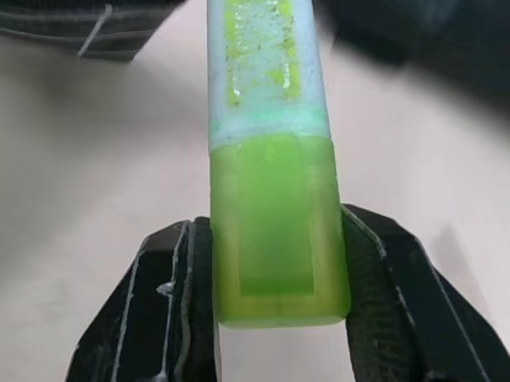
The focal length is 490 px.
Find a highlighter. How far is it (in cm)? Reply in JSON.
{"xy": [271, 191], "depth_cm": 8.9}
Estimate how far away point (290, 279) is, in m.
0.08
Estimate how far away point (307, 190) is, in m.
0.09
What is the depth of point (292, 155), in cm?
9.2
